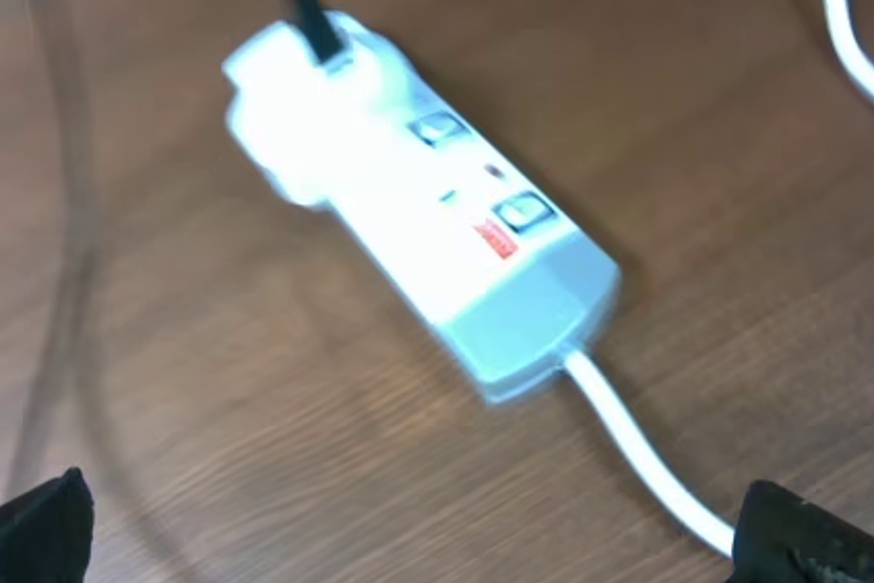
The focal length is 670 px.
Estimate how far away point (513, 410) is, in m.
0.236
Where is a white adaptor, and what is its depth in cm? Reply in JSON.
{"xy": [362, 145], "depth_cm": 25.4}
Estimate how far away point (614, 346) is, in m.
0.239
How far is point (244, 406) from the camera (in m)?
0.261
